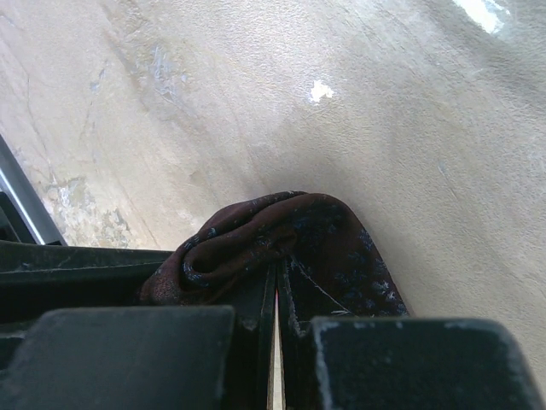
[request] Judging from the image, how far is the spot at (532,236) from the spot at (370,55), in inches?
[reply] about 3.1 inches
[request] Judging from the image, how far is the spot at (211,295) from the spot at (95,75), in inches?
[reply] about 6.7 inches
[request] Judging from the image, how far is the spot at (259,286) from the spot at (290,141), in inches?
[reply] about 2.7 inches
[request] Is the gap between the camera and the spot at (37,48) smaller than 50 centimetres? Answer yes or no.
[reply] yes
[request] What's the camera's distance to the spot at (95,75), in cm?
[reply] about 19.3 centimetres
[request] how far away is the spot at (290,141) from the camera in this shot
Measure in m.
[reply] about 0.139 metres
